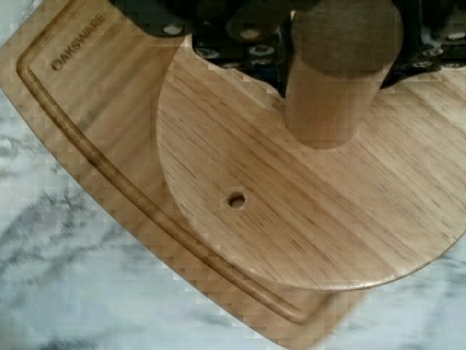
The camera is 0.312 meters above the work surface.
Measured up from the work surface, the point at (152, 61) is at 0.023 meters.
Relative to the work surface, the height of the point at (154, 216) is 0.021 meters.
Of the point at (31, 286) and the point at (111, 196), the point at (31, 286) is lower.
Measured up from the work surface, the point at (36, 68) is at 0.022 meters.
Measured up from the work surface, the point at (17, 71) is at 0.021 meters.
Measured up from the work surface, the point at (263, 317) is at 0.018 meters.
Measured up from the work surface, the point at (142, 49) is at 0.022 meters.
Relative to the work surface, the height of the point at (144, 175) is 0.022 meters.
